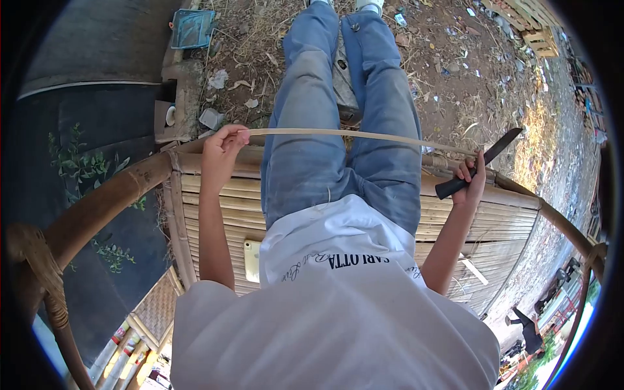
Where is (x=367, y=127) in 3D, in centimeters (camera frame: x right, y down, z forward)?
(12.0, -13.5, 38.9)

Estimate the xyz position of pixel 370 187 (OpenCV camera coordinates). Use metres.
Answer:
(0.111, -0.008, 0.353)

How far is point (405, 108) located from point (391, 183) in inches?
6.70

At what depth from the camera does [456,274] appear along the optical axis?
551 mm

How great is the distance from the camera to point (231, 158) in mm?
312

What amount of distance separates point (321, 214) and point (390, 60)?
1.311 feet

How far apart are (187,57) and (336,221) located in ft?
4.651

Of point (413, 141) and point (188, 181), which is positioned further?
point (188, 181)

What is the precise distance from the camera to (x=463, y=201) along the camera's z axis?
0.310m

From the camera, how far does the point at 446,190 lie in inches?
13.52

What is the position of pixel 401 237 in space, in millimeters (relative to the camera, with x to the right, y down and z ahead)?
(178, 87, 350)

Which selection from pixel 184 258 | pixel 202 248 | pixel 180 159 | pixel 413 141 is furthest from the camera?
pixel 184 258

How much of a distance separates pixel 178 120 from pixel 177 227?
78.8 centimetres

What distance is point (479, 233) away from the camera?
0.494 meters

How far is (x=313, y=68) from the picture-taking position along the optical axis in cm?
35.2

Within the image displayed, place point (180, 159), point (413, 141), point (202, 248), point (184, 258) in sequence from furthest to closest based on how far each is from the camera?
1. point (184, 258)
2. point (180, 159)
3. point (413, 141)
4. point (202, 248)

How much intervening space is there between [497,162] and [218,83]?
202.6cm

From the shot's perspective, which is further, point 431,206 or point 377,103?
point 431,206

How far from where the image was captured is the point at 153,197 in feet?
3.340

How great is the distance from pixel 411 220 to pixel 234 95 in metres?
1.084

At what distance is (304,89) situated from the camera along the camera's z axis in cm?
36.4

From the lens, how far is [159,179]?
1.257 ft
